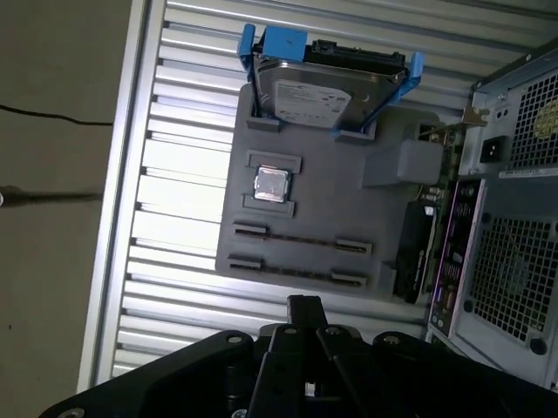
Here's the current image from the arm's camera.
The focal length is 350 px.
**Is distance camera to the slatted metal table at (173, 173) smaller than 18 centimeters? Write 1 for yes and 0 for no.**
0

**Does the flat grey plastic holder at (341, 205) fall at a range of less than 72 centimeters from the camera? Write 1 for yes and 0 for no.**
1

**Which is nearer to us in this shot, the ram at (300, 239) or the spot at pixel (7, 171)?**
ram at (300, 239)

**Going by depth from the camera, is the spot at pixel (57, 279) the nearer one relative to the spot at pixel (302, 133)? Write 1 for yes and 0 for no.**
0

